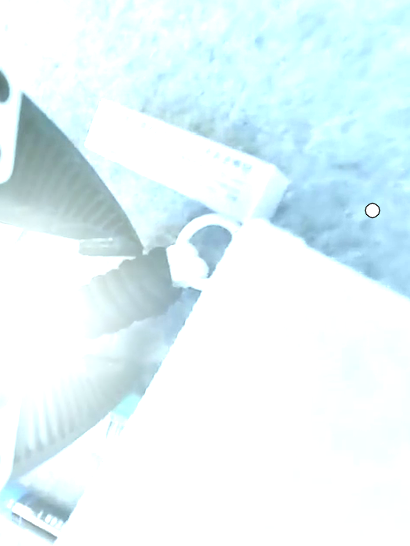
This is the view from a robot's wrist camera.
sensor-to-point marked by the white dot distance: 97 millimeters.
